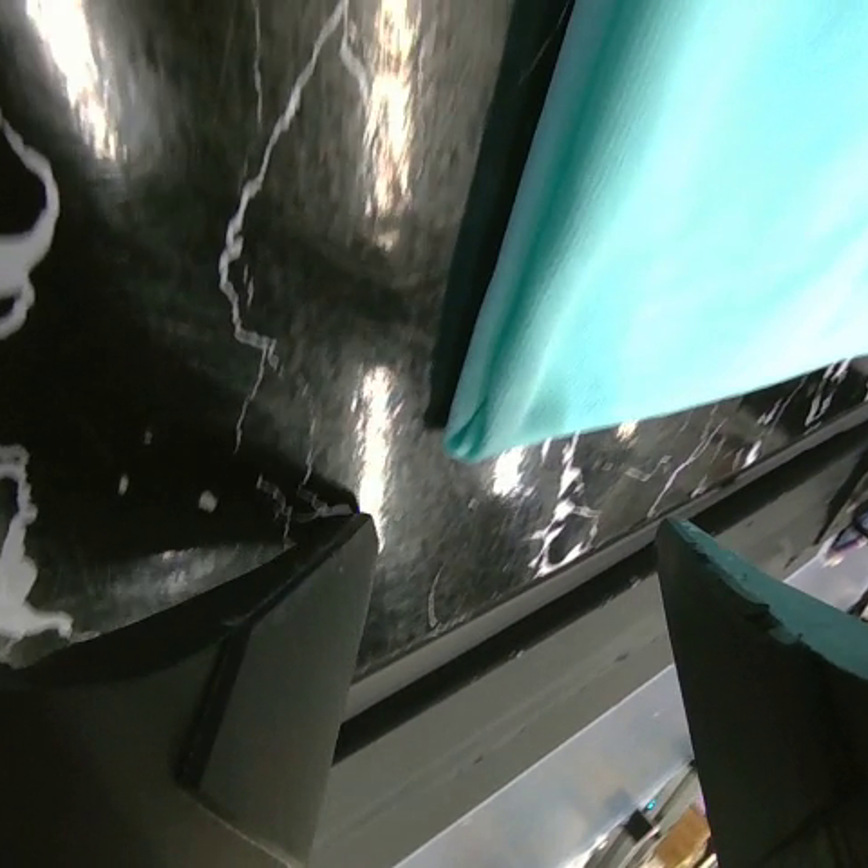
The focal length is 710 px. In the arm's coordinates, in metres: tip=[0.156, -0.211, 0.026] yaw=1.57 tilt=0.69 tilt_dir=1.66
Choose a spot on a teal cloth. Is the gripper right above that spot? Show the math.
Teal cloth: pixel (765, 185)
Spot straight below the gripper: (451, 473)
Offset right in the image ≈ 0.074 m
Offset up in the image ≈ 0.053 m
Image right, in the arm's axes = (cos(yaw), sin(yaw)) = (cos(1.57), sin(1.57)) = (0.001, 1.000)
Image up, in the arm's axes = (-sin(yaw), cos(yaw)) = (-1.000, 0.001)
Move = offset right × image right + offset up × image up = 0.074 × (0.001, 1.000) + 0.053 × (-1.000, 0.001) = (-0.053, 0.074) m
New position = tip + move = (0.156, -0.211) + (-0.053, 0.074) = (0.103, -0.137) m
Distance to move = √((-0.053)² + 0.074²) = 0.091 m
Lined up (within 0.02 m)? 0.091 ≥ 0.02, so no
